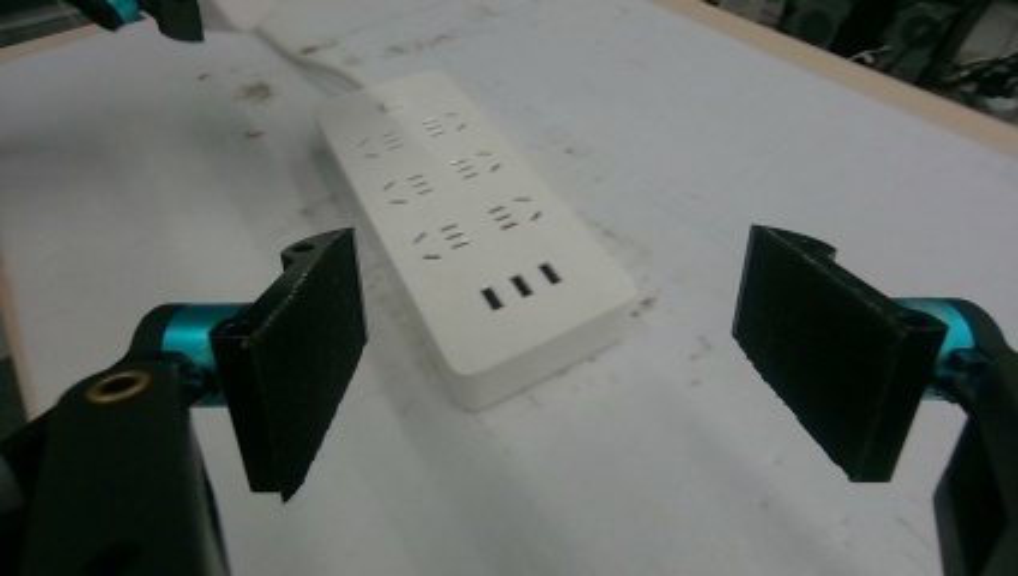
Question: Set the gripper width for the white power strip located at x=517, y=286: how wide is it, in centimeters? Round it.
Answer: 8 cm

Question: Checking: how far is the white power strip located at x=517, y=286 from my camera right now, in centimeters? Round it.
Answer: 22 cm

